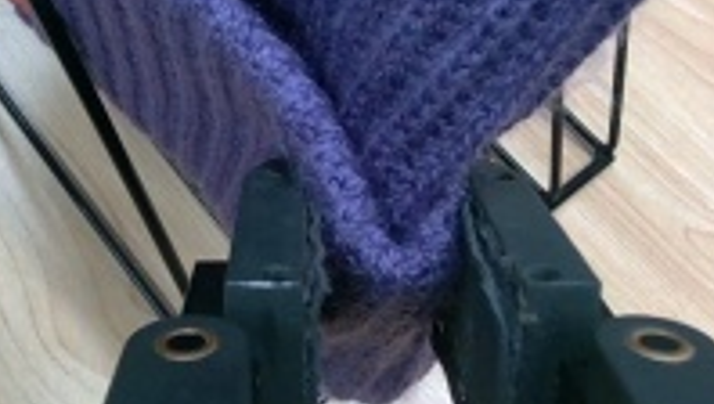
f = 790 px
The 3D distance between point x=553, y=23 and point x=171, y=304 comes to 193 mm.
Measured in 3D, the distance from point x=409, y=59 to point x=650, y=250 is 224 mm.
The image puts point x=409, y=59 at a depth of 73 mm.
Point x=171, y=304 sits 241 mm from the camera.
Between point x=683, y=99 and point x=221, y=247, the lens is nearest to point x=221, y=247.
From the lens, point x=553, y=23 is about 69 mm away.
